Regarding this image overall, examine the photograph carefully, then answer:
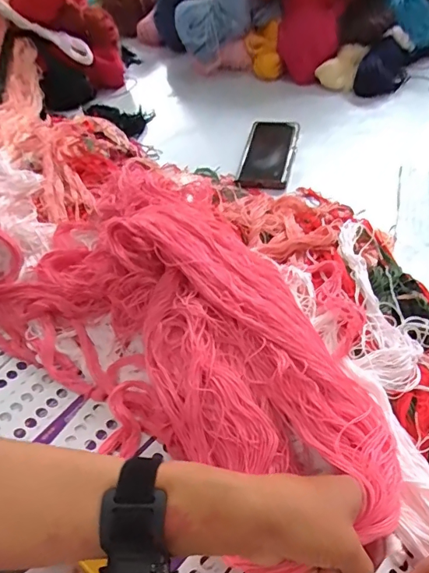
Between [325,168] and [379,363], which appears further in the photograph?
[325,168]

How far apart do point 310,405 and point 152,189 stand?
0.304 meters

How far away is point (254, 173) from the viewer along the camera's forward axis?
697 mm

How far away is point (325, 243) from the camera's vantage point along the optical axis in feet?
1.621

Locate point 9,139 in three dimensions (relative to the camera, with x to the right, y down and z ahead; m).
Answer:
(-0.319, -0.216, 0.843)

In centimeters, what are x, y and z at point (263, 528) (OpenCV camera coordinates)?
(2.7, 13.9, 22.7)

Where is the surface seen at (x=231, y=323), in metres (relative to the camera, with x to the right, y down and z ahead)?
(0.016, 0.036, 0.389)

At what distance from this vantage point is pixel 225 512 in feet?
0.749

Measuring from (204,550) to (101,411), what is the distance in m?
0.225

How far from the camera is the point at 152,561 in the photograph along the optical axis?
0.770 feet

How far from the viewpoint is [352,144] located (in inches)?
29.30

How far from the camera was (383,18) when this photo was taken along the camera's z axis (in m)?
0.865

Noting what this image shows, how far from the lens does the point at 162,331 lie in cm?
41.1

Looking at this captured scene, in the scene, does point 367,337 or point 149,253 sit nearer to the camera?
point 367,337

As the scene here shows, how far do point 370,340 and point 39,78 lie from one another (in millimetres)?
774

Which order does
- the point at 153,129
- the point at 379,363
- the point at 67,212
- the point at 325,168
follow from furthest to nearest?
the point at 153,129
the point at 325,168
the point at 67,212
the point at 379,363

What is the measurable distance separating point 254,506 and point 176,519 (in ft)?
0.153

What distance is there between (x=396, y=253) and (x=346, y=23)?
512mm

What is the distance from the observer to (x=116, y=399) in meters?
0.410

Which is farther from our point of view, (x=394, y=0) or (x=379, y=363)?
(x=394, y=0)

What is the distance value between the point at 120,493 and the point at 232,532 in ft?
0.225

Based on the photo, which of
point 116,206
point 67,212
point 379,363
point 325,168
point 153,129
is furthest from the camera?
point 153,129

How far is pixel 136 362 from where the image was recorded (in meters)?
0.451
